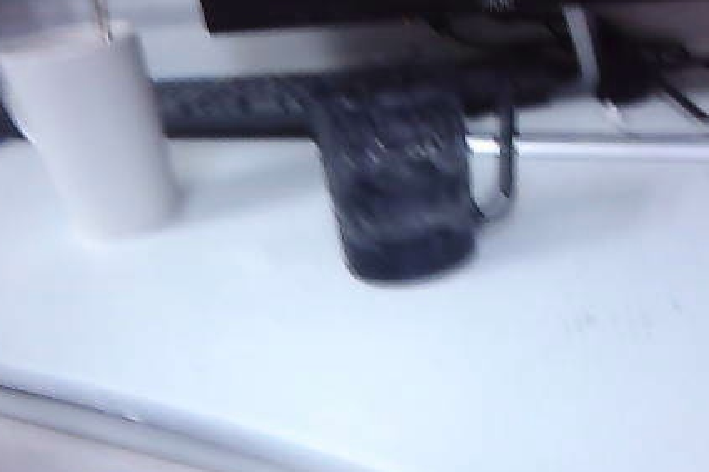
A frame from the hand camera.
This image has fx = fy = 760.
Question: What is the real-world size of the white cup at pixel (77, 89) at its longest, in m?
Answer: Around 0.145 m.

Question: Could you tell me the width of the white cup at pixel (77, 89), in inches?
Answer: Around 3.0 in.

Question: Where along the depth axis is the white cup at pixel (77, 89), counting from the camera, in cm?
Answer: Around 44.5 cm.

